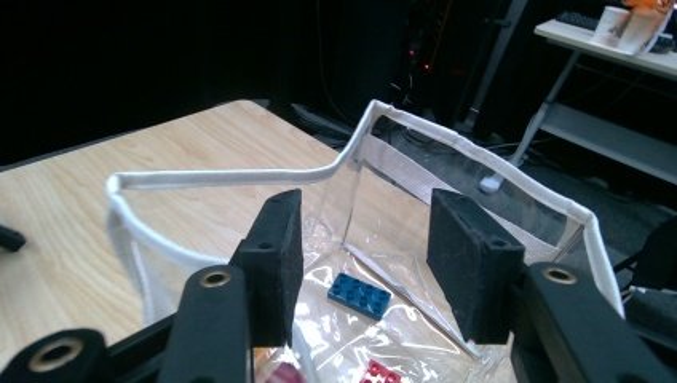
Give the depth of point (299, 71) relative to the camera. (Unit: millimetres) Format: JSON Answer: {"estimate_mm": 1705}
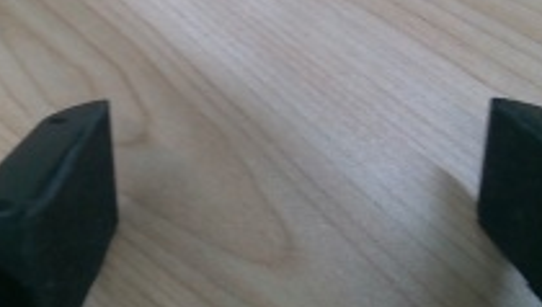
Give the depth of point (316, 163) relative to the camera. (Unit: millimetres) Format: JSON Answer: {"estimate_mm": 111}
